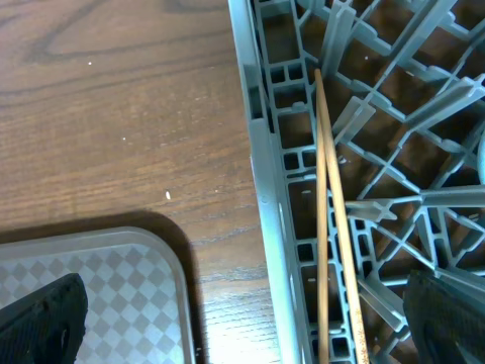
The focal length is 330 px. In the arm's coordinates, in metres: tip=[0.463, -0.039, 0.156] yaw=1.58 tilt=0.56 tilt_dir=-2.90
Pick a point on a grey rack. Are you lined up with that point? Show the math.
Grey rack: pixel (409, 222)
Where the gripper would land: (269, 250)
Gap right in the image ≈ 0.098 m
Gap up in the image ≈ 0.021 m
Image right, in the arm's axes = (cos(yaw), sin(yaw)) = (cos(1.58), sin(1.58)) = (-0.009, 1.000)
Image up, in the arm's axes = (-sin(yaw), cos(yaw)) = (-1.000, -0.009)
Move = gap right * image right + gap up * image up = 0.098 * (-0.009, 1.000) + 0.021 * (-1.000, -0.009) = (-0.022, 0.098) m
Target = tip + move = (0.463, -0.039) + (-0.022, 0.098) = (0.441, 0.059) m
Distance to move = sqrt((-0.022)^2 + 0.098^2) = 0.100 m
Lined up (within 0.02 m)? 0.100 >= 0.02, so no
